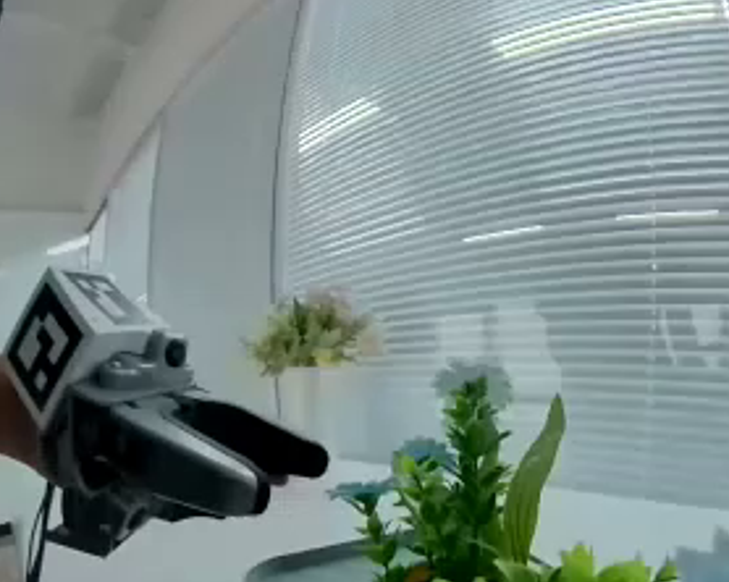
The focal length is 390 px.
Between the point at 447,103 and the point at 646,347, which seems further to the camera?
the point at 447,103

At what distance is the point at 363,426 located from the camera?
0.855 meters

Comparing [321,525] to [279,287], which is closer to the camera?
[321,525]

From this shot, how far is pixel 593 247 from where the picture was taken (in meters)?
0.555

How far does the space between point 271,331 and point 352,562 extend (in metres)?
0.475

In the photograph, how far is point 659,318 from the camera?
0.471m

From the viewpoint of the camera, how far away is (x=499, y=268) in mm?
664

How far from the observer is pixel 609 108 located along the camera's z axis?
0.565 m

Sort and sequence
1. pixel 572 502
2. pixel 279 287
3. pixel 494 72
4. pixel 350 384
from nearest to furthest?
1. pixel 572 502
2. pixel 494 72
3. pixel 350 384
4. pixel 279 287

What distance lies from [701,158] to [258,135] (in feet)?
3.658

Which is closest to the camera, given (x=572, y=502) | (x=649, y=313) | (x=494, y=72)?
(x=572, y=502)

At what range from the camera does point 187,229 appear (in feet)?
4.130

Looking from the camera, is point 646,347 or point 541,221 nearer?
point 646,347

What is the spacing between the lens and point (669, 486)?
412mm

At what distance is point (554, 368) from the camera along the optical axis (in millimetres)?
572

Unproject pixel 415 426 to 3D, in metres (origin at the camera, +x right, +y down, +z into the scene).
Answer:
(0.092, 0.261, 0.755)

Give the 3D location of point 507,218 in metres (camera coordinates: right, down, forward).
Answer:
(0.229, -0.130, 0.663)

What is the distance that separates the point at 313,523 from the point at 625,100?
2.449 feet

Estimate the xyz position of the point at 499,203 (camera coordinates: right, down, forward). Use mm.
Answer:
(218, -158, 677)

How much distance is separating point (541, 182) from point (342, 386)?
0.587 metres

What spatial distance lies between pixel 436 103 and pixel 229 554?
0.808 m

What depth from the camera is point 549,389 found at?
574 mm

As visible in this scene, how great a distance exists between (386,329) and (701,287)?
57.6 centimetres
